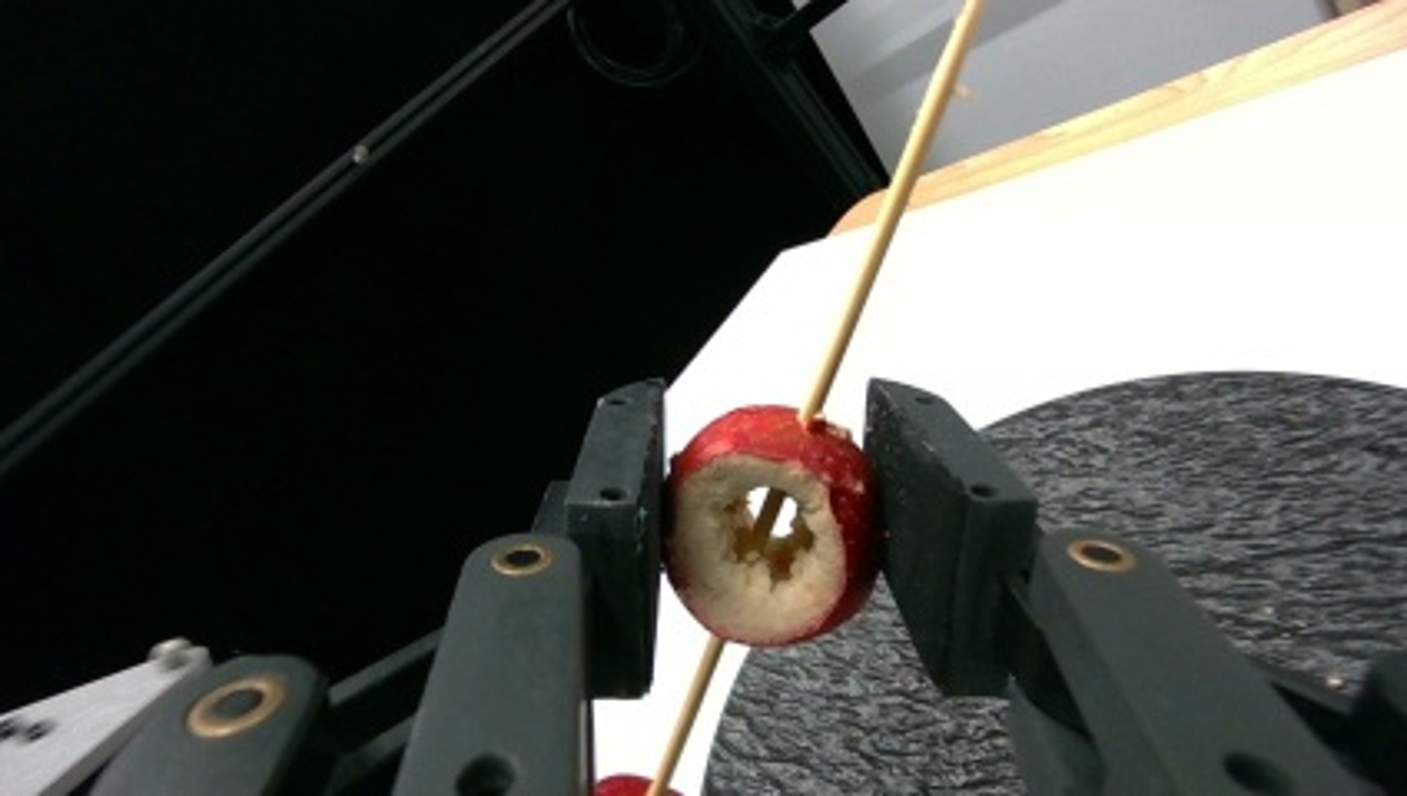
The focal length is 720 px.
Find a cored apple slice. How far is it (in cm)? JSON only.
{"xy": [768, 588], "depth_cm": 9.5}
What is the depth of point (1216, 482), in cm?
18.0
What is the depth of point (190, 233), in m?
1.107
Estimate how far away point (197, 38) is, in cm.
110.2
